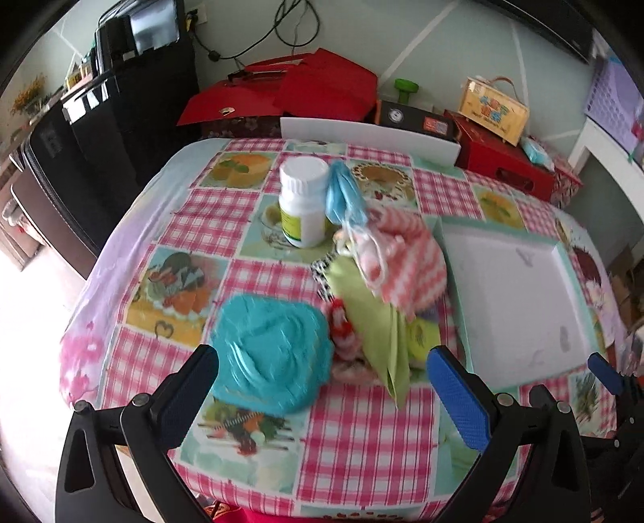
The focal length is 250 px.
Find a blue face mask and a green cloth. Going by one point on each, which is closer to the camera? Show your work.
Blue face mask: pixel (345, 200), depth ≈ 21.6 cm
Green cloth: pixel (381, 327), depth ≈ 19.4 cm
Comparison: 19.4 < 21.6
Closer to the camera: green cloth
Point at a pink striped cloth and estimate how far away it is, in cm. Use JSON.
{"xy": [417, 271], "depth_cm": 21.5}
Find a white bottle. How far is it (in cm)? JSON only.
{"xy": [302, 175], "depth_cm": 22.4}
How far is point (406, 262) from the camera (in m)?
0.22
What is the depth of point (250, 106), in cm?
47.2
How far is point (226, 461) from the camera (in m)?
0.17
